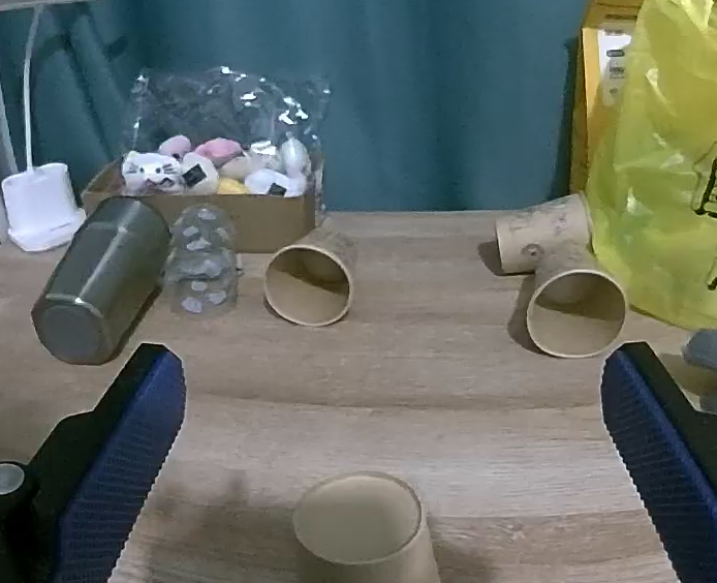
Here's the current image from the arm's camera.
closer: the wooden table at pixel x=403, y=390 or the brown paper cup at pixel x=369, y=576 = The brown paper cup
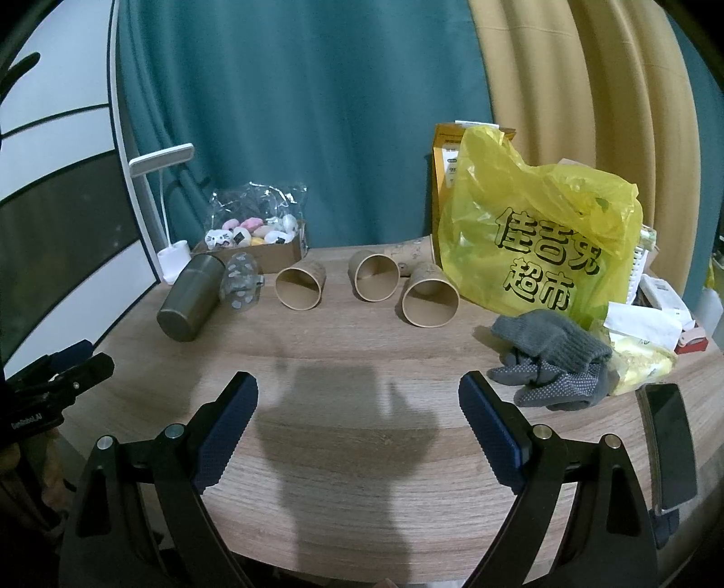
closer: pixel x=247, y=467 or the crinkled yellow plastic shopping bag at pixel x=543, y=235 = Pixel x=247, y=467
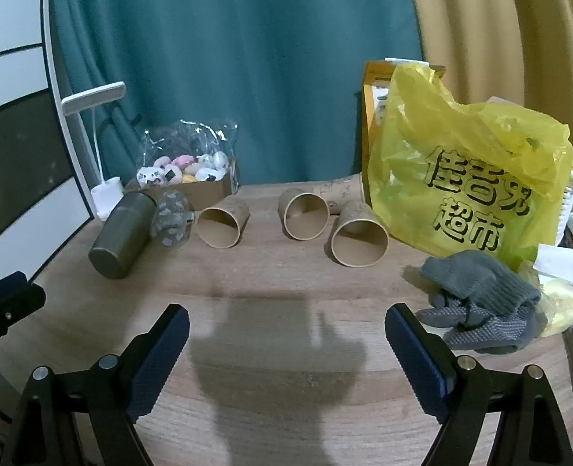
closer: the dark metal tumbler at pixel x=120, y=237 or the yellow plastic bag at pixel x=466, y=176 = The yellow plastic bag
